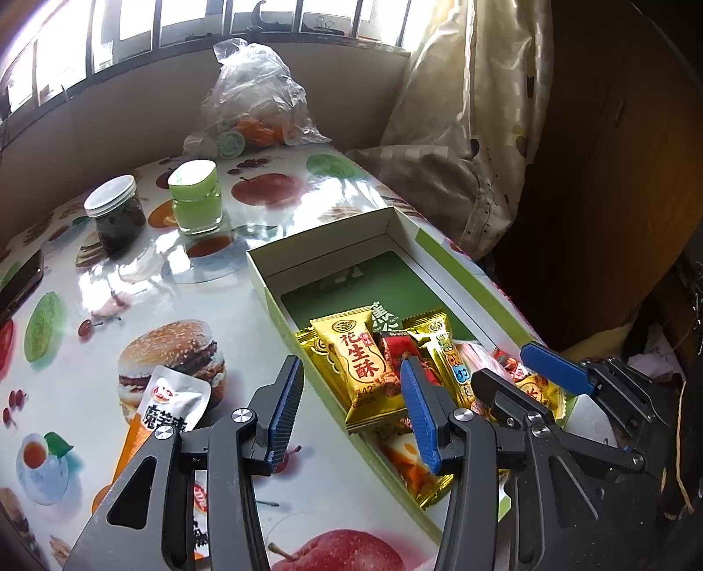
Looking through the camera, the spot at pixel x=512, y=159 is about 0.460 m away.
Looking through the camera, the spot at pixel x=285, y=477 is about 0.131 m away.
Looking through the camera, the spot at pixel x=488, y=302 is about 0.199 m away.
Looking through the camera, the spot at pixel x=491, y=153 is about 0.457 m away.
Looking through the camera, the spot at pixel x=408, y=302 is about 0.222 m away.
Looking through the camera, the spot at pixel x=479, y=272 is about 0.263 m away.
